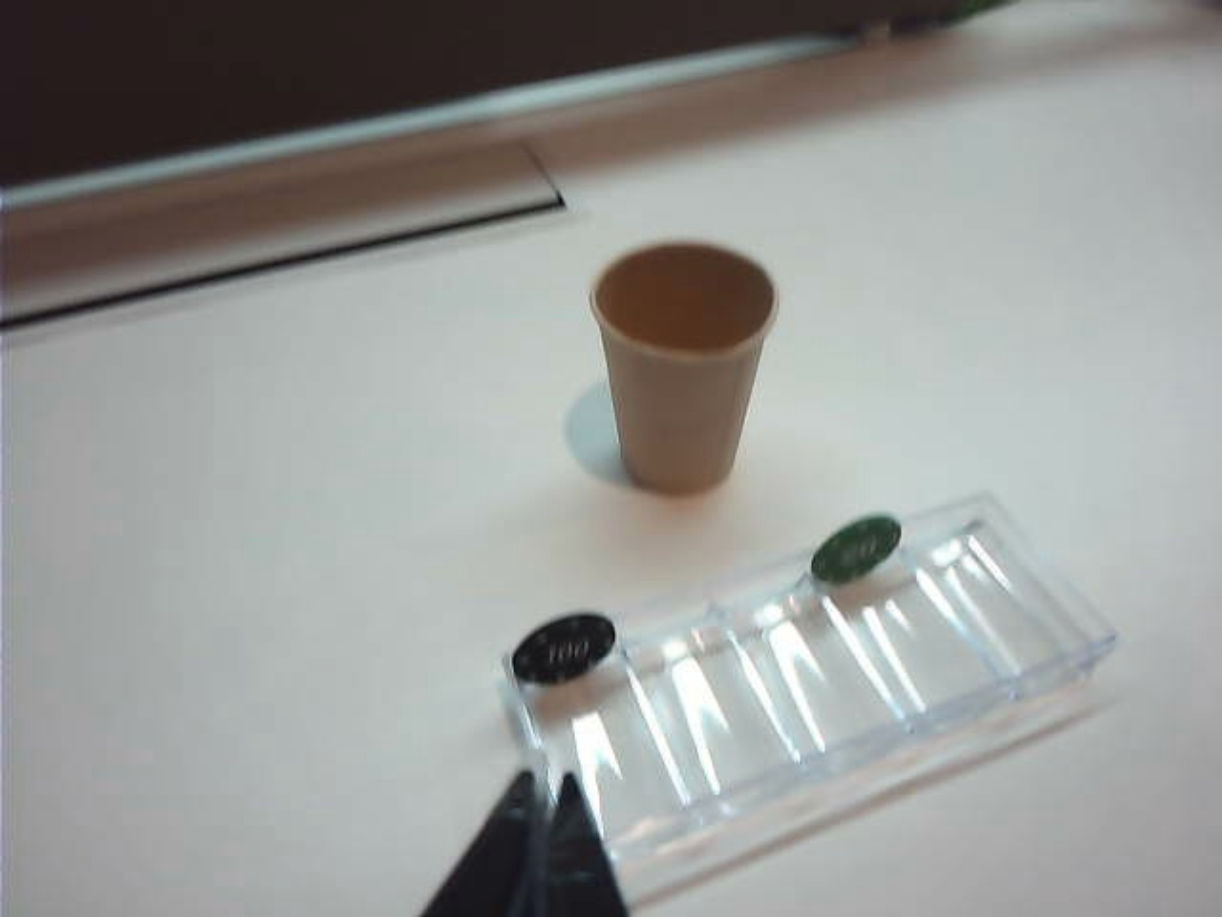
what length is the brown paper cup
roughly 10.2 cm
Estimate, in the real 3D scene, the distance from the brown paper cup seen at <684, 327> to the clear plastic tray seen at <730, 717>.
roughly 16.3 cm
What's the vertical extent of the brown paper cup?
roughly 9.0 cm
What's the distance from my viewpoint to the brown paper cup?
roughly 37.5 cm
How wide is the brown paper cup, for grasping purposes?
roughly 6.0 cm
